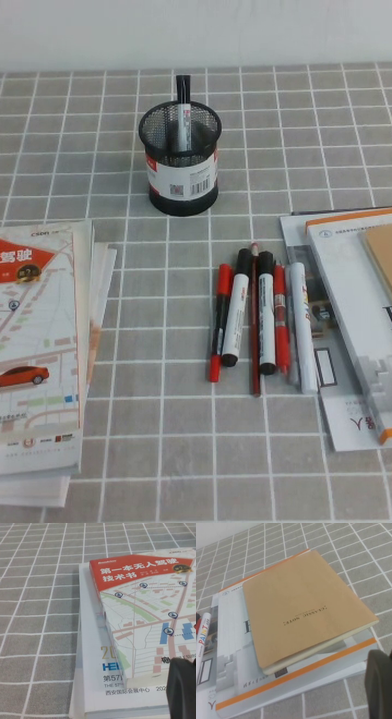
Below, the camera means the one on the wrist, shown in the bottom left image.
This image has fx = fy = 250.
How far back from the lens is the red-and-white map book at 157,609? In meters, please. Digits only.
0.300
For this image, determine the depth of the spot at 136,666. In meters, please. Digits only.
0.235
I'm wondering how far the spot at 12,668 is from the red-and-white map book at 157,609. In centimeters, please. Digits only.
18.6
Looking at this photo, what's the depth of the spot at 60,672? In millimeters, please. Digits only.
281
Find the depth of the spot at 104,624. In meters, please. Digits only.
0.311
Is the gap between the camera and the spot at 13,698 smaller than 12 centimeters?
nope
